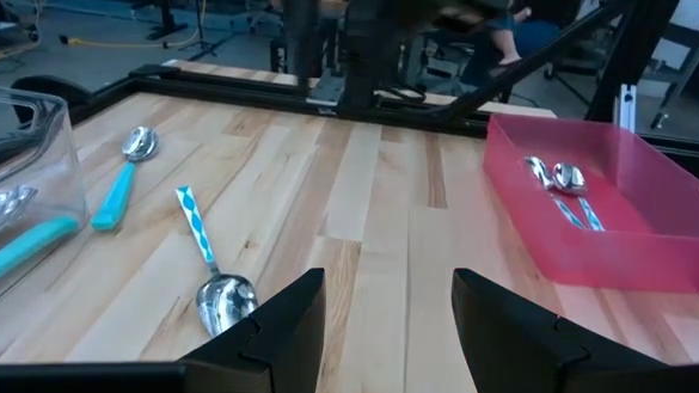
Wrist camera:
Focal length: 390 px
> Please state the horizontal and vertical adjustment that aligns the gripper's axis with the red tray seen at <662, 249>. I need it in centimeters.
Go 25 centimeters right and 8 centimeters down.
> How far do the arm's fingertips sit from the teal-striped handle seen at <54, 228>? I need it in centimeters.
Estimated at 33 centimeters.
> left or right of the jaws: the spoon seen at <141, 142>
Confirmed: left.
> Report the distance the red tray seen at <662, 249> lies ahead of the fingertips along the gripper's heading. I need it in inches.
Around 8 inches to go.
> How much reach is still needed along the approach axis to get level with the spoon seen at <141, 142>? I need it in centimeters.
36 centimeters in the pointing direction.
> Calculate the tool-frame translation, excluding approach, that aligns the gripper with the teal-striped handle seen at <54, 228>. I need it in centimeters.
Shift 26 centimeters left and 6 centimeters down.
